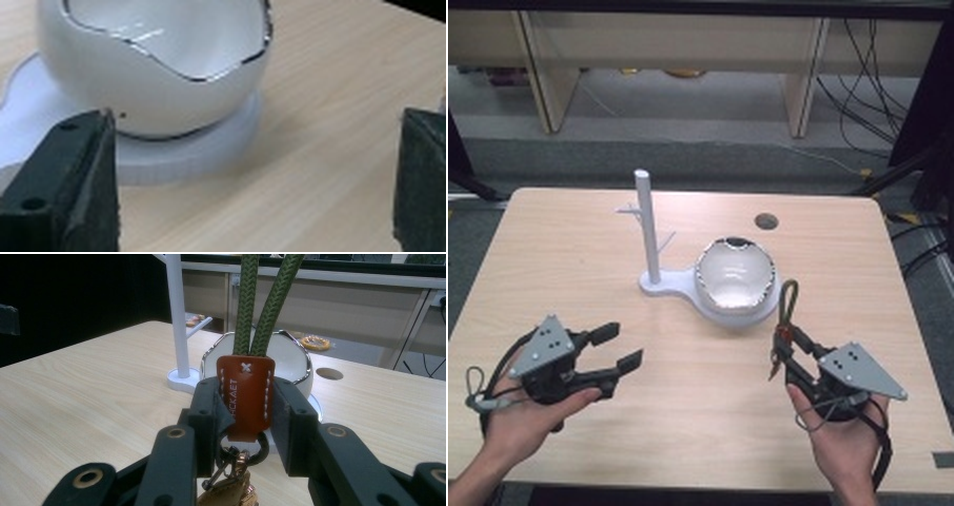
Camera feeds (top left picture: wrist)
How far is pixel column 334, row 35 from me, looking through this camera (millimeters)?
That's 512 mm.

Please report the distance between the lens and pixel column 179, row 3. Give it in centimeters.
I'd estimate 37.5 cm.

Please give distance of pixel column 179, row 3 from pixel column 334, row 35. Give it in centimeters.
Estimated: 18.8 cm.

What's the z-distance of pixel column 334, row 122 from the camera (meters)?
It's about 0.396 m away.

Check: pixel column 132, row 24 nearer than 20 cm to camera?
no

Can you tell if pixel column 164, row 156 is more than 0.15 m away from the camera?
yes

